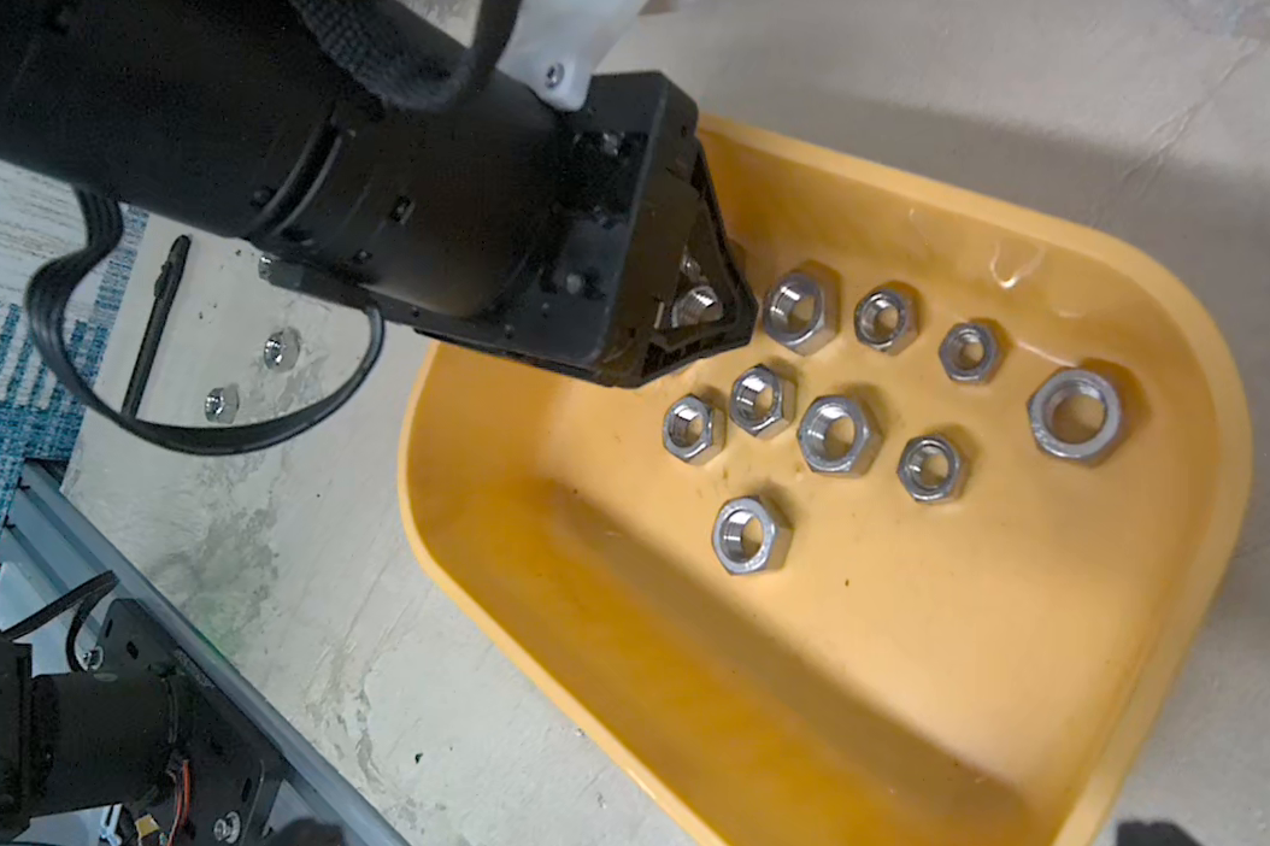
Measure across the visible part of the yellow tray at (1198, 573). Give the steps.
Physical size ≈ 17.4 cm
Edge pixels: (614, 762), (1121, 241)
Size in the image = √((1121 − 614)² + (762 − 241)²) = 727 px
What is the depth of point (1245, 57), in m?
0.231
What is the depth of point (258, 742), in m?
0.403
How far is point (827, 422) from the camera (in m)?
0.274
